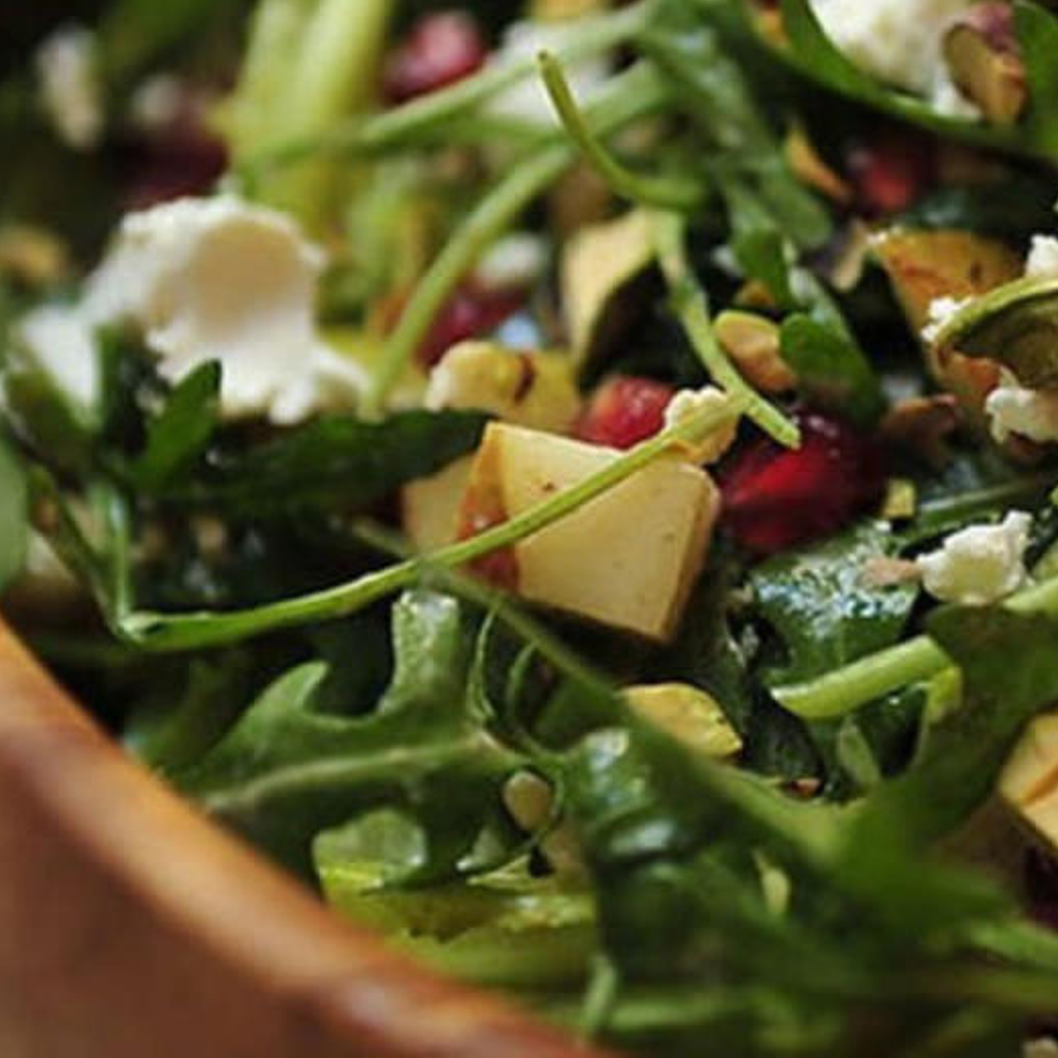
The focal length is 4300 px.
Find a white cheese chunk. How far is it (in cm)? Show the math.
Location: (206, 308)
Edges: (35, 312), (361, 373)
Span in the image = √((361 - 35)² + (373 - 312)²) = 332 px
True span ≈ 2.0 cm
Distance from the camera = focal length × true span / span in the image = 4300 × 2.0 / 332 = 25.9 cm
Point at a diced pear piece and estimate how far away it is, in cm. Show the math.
Location: (599, 538)
Edges: (473, 468), (694, 578)
Span in the image = √((694 - 473)² + (578 - 468)²) = 247 px
True span ≈ 1.4 cm
Distance from the camera = focal length × true span / span in the image = 4300 × 1.4 / 247 = 24.4 cm
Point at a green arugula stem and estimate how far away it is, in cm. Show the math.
Location: (407, 570)
Edges: (145, 650), (737, 412)
Span in the image = √((737 - 145)² + (650 - 412)²) = 638 px
True span ≈ 3.5 cm
Distance from the camera = focal length × true span / span in the image = 4300 × 3.5 / 638 = 23.6 cm
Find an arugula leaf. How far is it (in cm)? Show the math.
Location: (365, 751)
Edges: (198, 800), (483, 719)
Span in the image = √((483 - 198)² + (800 - 719)²) = 296 px
True span ≈ 1.6 cm
Distance from the camera = focal length × true span / span in the image = 4300 × 1.6 / 296 = 23.2 cm
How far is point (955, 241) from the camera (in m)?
0.251
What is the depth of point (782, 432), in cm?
24.0
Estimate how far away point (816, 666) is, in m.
0.233
